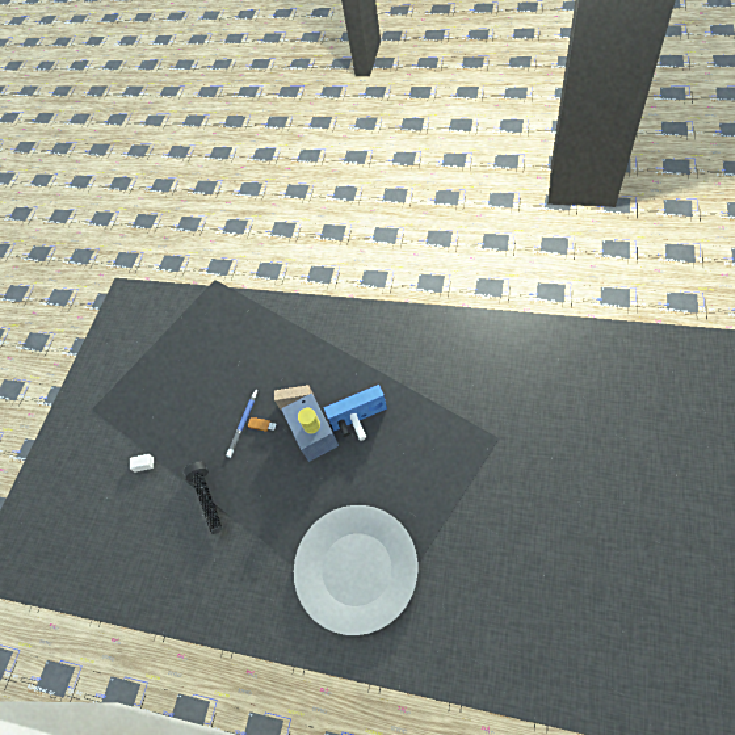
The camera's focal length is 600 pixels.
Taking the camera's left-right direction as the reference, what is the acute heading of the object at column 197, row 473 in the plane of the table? 64 deg
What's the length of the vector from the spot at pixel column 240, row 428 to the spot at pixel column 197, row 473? 4.1 inches
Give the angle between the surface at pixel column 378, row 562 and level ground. 0 deg
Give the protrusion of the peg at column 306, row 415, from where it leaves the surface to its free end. 1.5 inches
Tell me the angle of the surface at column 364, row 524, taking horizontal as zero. 22 deg
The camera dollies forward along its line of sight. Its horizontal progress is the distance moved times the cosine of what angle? 59 deg
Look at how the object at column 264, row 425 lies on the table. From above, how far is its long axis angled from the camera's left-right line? 15 deg
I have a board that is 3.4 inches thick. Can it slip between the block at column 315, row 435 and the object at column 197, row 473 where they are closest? Yes
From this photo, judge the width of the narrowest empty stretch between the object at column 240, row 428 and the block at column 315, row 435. 3.0 inches
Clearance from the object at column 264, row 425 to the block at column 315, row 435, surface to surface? 0.9 inches
